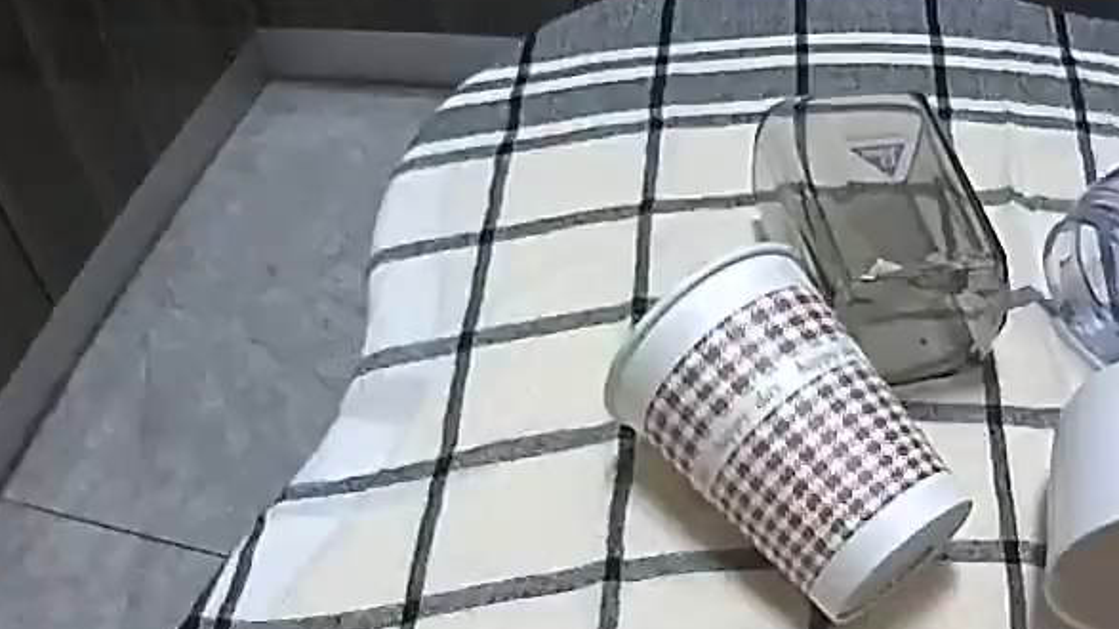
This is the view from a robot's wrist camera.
Query: if the fingers only open to 40 mm, is the paper cup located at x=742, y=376 too wide for them?
Result: Yep.
Query: Considering only horizontal position, should the paper cup be moved right or left to be centred in the frame?
Result: Left.
